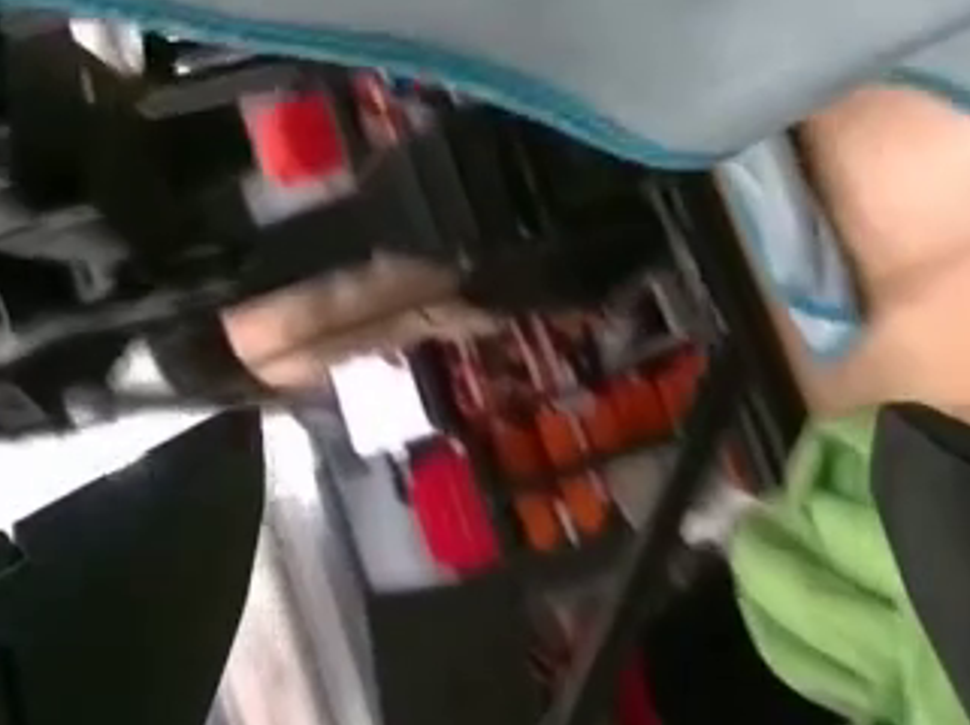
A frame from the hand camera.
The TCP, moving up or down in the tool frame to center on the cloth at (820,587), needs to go 21.6 cm down.
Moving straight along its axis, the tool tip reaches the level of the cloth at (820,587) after 25.2 cm.
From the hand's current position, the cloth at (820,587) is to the right.
